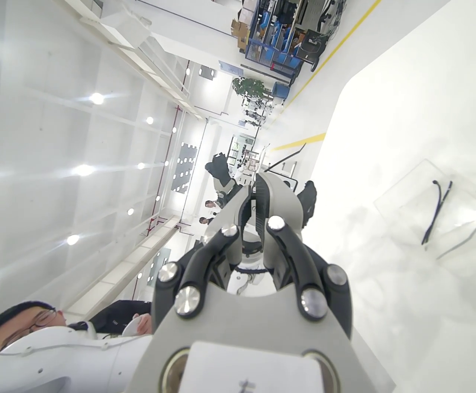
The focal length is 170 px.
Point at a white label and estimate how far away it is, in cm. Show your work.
Location: (214, 368)
Endpoints: (186, 367), (319, 367)
Size in the image = 319 − 186 = 133 px
Physical size ≈ 3.8 cm
Distance = focal length × physical size / size in the image = 170 × 3.8 / 133 = 4.9 cm
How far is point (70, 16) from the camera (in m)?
3.297
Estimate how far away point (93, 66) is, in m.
3.895
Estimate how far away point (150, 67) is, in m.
5.023
